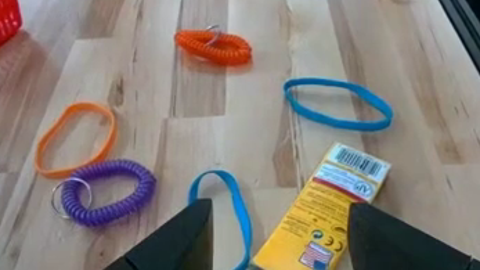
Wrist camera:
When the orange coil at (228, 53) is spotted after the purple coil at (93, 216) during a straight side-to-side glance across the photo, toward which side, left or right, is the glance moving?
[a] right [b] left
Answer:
a
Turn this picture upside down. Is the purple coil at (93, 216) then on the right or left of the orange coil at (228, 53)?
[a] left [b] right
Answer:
b
